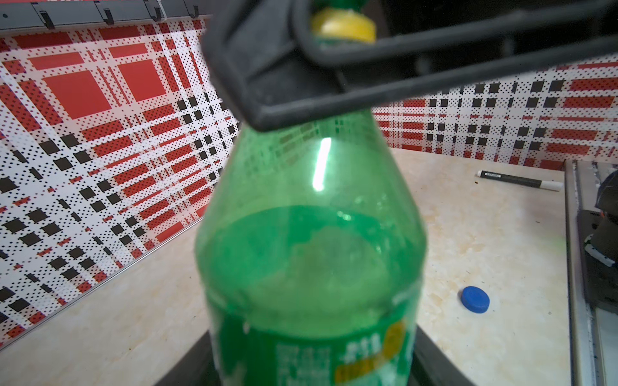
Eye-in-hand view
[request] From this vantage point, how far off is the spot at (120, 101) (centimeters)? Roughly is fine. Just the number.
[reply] 47
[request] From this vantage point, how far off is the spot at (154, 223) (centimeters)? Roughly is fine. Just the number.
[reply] 59
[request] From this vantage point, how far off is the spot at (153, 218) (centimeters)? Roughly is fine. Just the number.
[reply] 58
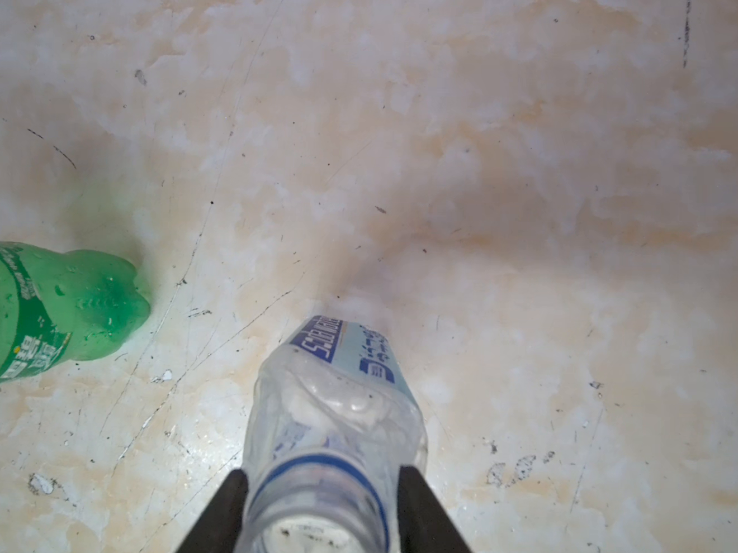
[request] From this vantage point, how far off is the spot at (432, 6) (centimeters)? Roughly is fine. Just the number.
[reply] 23
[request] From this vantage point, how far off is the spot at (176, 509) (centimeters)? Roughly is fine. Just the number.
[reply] 23
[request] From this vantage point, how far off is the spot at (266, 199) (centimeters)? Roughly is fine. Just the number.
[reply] 23
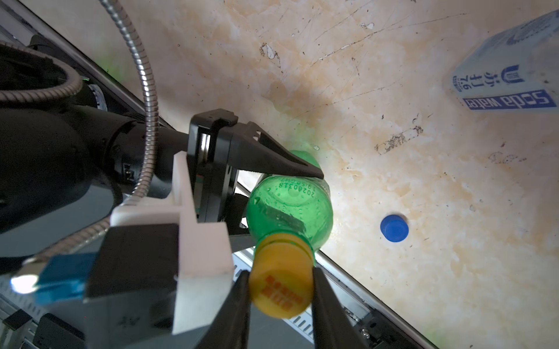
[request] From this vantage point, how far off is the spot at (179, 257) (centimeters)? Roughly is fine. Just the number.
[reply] 7
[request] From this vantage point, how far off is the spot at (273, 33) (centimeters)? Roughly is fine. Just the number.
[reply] 24
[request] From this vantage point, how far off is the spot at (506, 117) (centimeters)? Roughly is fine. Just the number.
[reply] 23
